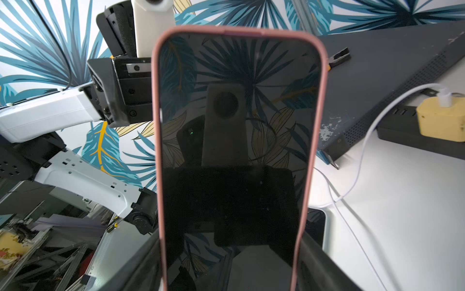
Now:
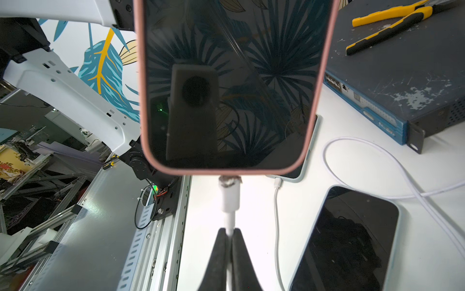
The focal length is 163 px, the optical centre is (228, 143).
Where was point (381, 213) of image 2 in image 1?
[316, 219]
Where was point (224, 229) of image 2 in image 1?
moved
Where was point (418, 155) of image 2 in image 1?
[337, 170]
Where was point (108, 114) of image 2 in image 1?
[112, 186]
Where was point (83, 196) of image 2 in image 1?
[90, 264]
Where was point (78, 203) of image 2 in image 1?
[86, 273]
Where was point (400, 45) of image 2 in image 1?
hidden
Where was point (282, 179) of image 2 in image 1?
hidden
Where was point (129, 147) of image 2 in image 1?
[131, 209]
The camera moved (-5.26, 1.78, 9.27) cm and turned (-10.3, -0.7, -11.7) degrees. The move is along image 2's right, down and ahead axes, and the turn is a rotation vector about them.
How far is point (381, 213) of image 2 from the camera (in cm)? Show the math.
In image 1: (316, 219)
Lens distortion: small, but non-square pixels can throw off triangulation
Estimated depth ≈ 18.7 cm
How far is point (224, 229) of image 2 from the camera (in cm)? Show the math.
In image 1: it moved, so can't triangulate
Estimated depth ≈ 9.0 cm
